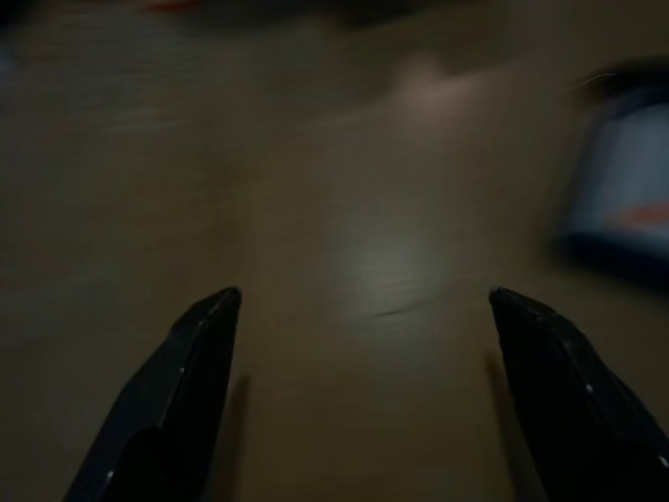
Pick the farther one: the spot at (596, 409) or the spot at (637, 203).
The spot at (637, 203)

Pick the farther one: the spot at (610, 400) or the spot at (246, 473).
The spot at (246, 473)

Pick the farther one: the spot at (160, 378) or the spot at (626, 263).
The spot at (626, 263)

